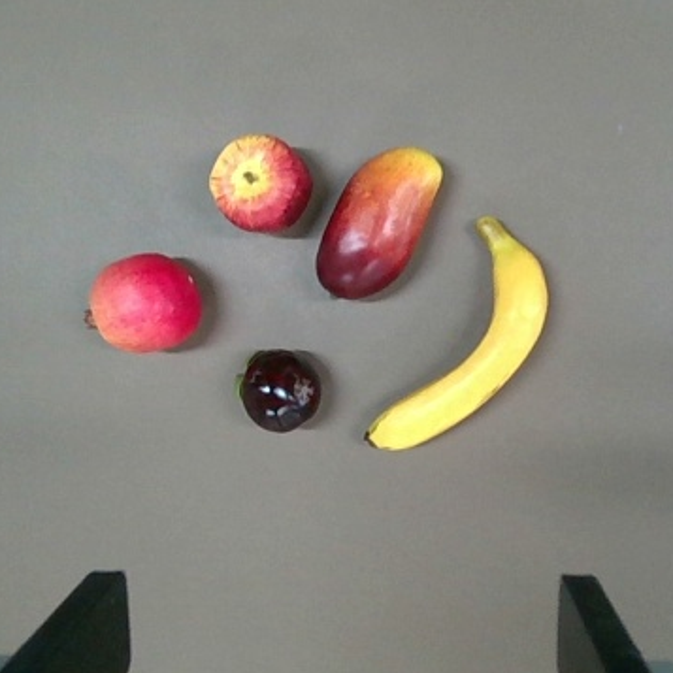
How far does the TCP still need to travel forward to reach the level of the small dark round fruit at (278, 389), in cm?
36.5 cm.
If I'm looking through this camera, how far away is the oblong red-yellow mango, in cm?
50.8 cm.
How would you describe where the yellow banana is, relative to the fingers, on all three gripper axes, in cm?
Right 8.9 cm, up 2.0 cm and forward 36.1 cm.
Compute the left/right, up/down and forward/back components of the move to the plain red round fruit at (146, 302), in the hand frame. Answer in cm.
Left 16.4 cm, up 5.5 cm and forward 36.5 cm.
